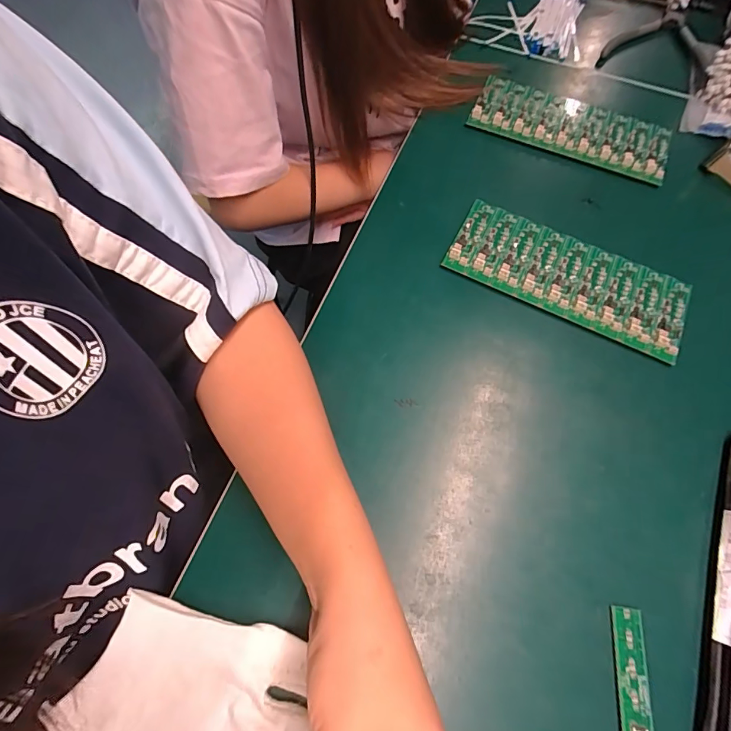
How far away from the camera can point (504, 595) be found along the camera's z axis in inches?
10.10

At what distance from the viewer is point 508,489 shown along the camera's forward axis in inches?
11.13

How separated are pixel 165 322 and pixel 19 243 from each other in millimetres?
101

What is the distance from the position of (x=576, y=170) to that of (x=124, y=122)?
388 millimetres

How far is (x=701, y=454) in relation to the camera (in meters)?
0.296

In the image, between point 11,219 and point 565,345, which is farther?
point 565,345

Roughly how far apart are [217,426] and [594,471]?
0.259 m

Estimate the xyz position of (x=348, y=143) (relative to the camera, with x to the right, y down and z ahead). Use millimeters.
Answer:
(-19, -246, 458)

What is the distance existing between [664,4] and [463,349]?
56.3 centimetres

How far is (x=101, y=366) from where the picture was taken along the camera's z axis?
0.609ft

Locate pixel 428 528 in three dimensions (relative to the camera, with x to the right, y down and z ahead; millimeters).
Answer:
(42, 108, 273)

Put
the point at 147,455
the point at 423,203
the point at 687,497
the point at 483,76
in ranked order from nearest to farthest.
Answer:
the point at 147,455 < the point at 687,497 < the point at 423,203 < the point at 483,76

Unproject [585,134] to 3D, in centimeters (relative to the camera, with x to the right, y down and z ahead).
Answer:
(22.0, -23.1, 41.3)

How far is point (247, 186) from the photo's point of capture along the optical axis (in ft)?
1.299

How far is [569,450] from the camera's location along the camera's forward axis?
29.6 centimetres

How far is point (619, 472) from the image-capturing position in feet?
0.955

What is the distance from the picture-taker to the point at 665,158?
40.5 cm

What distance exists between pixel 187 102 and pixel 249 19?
0.266 feet

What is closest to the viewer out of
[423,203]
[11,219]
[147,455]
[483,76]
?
[11,219]

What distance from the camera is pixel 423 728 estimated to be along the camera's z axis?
0.551 feet

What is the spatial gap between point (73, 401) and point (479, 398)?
0.808 ft

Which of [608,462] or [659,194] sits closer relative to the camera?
[608,462]

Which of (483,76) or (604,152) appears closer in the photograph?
(604,152)
